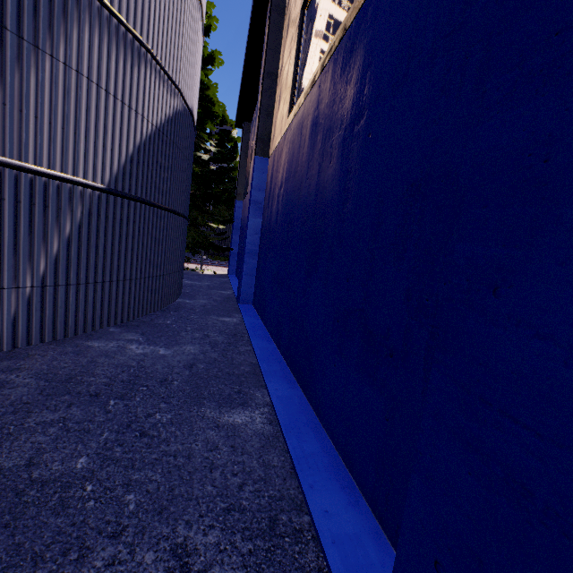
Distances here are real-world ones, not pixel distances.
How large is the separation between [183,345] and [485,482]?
5.40m

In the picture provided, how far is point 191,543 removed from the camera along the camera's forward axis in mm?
1956

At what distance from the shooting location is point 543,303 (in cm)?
81

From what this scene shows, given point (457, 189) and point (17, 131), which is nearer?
point (457, 189)

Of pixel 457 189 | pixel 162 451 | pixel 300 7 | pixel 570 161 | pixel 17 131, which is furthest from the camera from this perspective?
pixel 300 7

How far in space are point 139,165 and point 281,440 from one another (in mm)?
6233

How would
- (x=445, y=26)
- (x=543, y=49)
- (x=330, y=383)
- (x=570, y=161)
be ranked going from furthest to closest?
(x=330, y=383), (x=445, y=26), (x=543, y=49), (x=570, y=161)

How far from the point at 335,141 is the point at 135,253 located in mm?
5067

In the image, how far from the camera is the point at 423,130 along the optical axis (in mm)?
2139

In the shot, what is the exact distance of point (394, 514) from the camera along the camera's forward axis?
6.75 ft

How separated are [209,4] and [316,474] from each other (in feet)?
72.3

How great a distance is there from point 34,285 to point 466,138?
19.7 feet

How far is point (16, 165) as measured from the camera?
163 inches

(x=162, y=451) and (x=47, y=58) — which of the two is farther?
(x=47, y=58)

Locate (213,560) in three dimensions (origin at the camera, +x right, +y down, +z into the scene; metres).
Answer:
(-0.47, 1.78, 1.86)

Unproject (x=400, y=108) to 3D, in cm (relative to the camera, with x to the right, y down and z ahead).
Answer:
(98, -152, 246)

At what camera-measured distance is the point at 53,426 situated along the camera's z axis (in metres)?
2.91

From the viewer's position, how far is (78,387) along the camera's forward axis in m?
3.67

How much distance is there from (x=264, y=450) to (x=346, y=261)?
2173 mm

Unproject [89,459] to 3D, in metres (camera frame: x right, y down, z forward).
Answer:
(-1.75, 1.54, 2.55)

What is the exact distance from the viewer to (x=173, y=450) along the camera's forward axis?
278 cm

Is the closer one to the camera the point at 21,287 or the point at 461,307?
the point at 461,307

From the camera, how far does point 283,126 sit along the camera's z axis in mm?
7617
